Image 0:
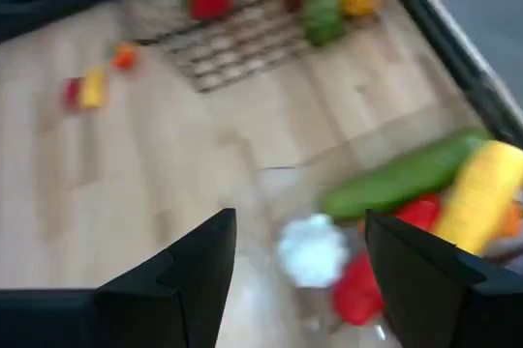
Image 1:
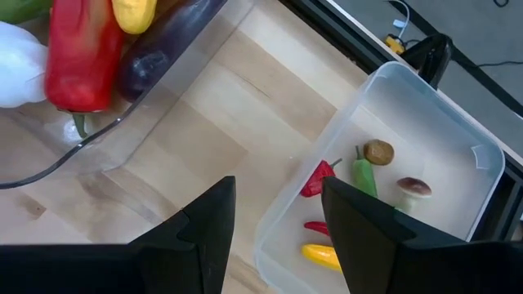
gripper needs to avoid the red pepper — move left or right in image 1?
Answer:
Right.
